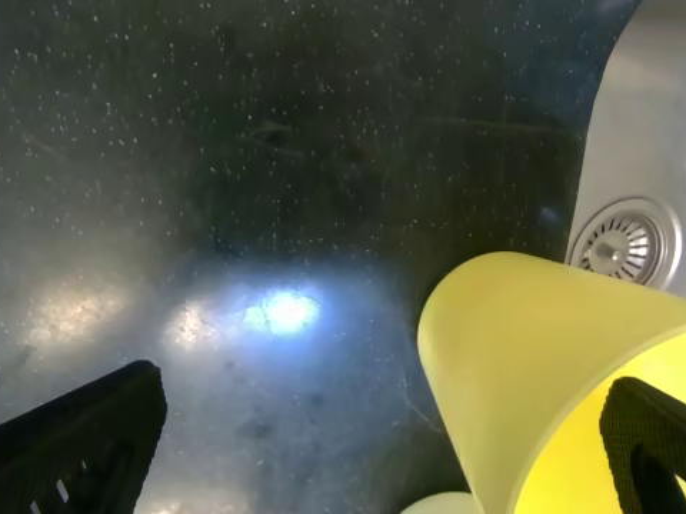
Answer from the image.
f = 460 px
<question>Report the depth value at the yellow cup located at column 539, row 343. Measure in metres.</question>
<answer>0.098 m</answer>
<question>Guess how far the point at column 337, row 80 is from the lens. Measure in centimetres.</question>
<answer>13.7 cm</answer>
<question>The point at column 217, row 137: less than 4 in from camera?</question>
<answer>no</answer>
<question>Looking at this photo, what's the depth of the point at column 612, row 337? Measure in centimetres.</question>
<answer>8.7 cm</answer>
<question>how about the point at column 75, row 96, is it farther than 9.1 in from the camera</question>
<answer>no</answer>
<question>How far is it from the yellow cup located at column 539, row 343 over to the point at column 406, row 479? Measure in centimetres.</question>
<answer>10.6 cm</answer>
